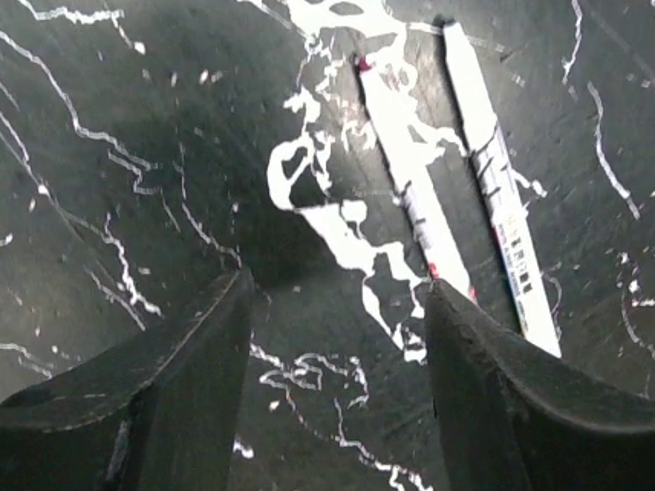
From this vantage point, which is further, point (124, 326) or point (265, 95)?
point (124, 326)

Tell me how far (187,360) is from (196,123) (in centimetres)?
8.7

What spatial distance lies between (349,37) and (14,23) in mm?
86

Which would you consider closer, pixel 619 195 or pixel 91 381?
pixel 91 381

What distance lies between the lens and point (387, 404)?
8.53 inches

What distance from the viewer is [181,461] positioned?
9.5cm

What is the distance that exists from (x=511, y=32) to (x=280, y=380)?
0.132 metres

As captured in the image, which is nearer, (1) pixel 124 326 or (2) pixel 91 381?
(2) pixel 91 381

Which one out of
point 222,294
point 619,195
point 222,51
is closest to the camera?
point 222,294

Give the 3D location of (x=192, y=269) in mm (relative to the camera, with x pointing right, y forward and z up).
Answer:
(-41, 182, -7)

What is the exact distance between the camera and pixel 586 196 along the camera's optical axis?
0.648 feet

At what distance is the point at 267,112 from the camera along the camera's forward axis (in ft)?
0.550

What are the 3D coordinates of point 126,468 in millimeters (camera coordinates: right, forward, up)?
(-24, 75, -27)

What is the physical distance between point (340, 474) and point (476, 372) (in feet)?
0.470

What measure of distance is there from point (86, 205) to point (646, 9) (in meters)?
0.176

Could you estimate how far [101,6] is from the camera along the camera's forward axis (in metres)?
0.149

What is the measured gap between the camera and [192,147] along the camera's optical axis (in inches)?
6.61

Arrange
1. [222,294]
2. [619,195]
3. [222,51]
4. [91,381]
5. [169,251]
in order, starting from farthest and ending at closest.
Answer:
[619,195] → [169,251] → [222,51] → [222,294] → [91,381]

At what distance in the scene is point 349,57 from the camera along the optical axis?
0.165 metres

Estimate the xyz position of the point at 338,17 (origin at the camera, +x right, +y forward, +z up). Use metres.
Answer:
(0.003, 0.161, 0.062)

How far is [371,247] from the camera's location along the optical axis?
0.190m

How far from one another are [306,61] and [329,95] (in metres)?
0.011

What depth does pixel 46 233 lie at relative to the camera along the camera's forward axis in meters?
0.170
